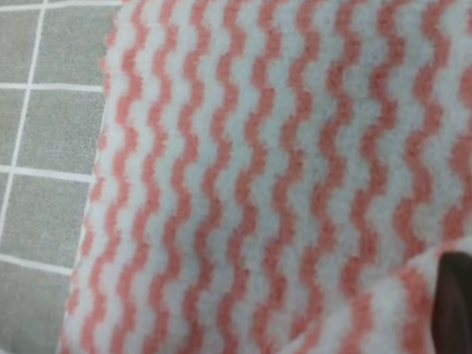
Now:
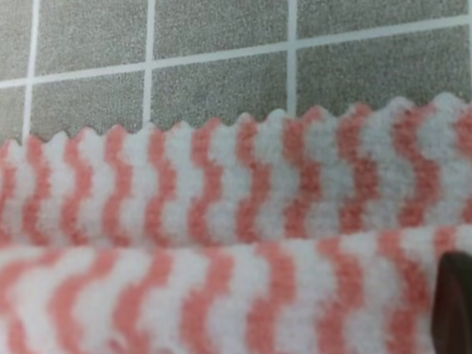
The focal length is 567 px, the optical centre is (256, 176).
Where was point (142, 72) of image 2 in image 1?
out of view
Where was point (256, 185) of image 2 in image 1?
out of view
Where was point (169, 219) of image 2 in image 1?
[359, 18]
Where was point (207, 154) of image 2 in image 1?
out of view
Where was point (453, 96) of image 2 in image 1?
out of view
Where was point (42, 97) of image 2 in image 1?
out of view
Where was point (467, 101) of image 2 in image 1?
out of view
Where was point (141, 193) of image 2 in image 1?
out of view
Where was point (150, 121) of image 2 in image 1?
out of view
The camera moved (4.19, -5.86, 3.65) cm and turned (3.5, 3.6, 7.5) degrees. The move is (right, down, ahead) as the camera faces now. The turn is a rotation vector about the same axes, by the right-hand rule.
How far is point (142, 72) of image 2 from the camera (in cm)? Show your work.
Match in image 1: out of view, so can't triangulate
Estimated depth ≈ 18.0 cm
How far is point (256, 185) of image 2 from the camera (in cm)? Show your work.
Match in image 1: out of view, so can't triangulate
Estimated depth ≈ 15.8 cm
